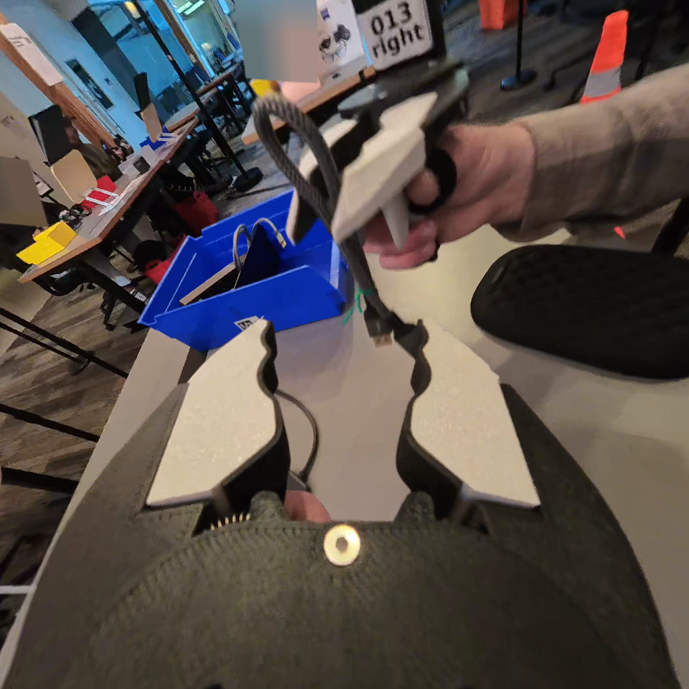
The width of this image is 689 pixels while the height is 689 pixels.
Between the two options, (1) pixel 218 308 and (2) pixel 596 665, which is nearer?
(2) pixel 596 665

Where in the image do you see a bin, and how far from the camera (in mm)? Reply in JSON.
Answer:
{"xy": [257, 298], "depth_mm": 370}

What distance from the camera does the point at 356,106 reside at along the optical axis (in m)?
0.174

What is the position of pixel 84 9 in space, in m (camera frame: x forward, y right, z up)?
(4.619, -4.160, 5.346)

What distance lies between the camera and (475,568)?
0.151ft

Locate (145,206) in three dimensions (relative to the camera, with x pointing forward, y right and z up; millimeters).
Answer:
(2163, -1492, 1035)

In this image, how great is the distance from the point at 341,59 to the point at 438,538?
6.447ft

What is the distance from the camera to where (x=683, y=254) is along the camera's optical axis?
1.029 metres

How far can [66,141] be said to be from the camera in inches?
73.09

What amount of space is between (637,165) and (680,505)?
0.234 metres

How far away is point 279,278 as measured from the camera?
338 mm

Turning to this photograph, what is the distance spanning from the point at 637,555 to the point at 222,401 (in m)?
0.268

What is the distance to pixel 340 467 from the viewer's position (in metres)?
0.288

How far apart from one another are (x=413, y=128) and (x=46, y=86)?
15.637 ft

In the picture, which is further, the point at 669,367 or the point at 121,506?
the point at 669,367

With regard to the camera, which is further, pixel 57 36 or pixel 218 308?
pixel 57 36

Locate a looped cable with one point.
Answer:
[317, 175]

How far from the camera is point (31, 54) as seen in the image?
278.6 centimetres

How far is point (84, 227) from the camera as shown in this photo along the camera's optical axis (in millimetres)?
2022
